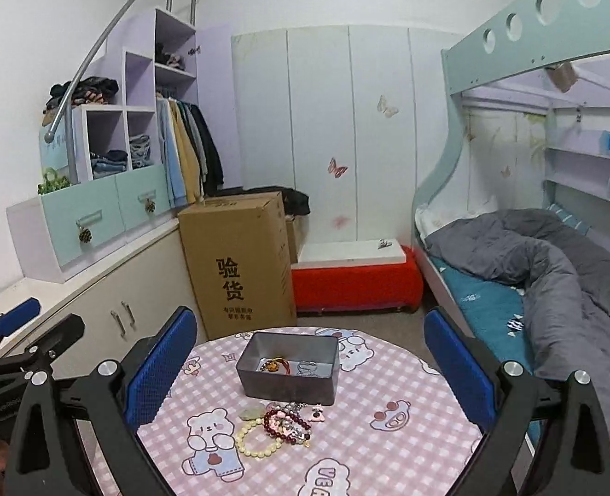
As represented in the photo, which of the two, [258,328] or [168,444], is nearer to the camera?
[168,444]

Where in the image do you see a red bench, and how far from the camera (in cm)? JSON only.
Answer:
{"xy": [357, 282], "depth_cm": 161.1}

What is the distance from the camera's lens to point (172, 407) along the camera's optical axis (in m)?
0.38

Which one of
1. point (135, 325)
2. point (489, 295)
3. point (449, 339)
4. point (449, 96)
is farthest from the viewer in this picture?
point (449, 96)

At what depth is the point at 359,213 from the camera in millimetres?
1836

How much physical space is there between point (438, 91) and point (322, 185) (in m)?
1.00

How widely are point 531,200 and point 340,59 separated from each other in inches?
67.57

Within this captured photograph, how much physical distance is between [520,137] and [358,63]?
4.132ft

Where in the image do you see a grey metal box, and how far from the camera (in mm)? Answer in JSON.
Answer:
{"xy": [288, 367], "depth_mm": 461}

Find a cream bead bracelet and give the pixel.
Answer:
[255,439]

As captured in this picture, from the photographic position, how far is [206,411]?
377 millimetres

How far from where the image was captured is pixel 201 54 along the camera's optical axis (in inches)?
56.82

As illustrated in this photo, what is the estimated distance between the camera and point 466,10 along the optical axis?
1208 mm

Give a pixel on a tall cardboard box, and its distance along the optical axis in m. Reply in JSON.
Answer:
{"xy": [239, 261], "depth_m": 1.251}

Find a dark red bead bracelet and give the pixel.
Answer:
[285, 427]

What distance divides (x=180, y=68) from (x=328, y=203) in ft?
4.31

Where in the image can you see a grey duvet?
(578, 289)

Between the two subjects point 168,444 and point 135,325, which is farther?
point 135,325

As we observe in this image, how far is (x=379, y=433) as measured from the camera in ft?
1.05

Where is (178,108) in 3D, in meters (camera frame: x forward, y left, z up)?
(1.276, 0.678, 0.730)

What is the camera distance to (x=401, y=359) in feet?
1.47

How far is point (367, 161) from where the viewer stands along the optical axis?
170.6 centimetres

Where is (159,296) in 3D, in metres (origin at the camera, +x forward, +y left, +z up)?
(1.088, 0.614, -0.213)
